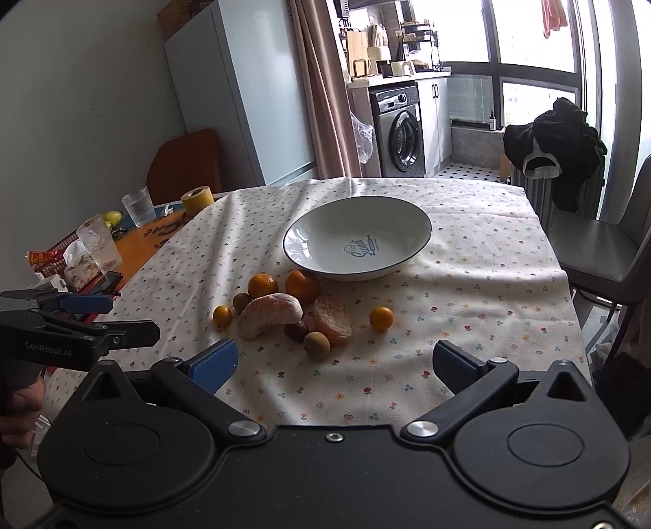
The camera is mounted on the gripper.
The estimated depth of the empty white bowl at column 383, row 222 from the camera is 47.2 cm.
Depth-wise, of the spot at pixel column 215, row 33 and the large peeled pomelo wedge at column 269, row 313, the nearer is the large peeled pomelo wedge at column 269, row 313.
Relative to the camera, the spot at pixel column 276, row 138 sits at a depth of 120.0 cm.
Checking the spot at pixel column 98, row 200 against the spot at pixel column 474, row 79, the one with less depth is the spot at pixel column 98, row 200.
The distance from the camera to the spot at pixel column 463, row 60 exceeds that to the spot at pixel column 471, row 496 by 213.3 cm.
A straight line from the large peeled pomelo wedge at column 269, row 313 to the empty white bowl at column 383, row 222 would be 24.3 cm long.
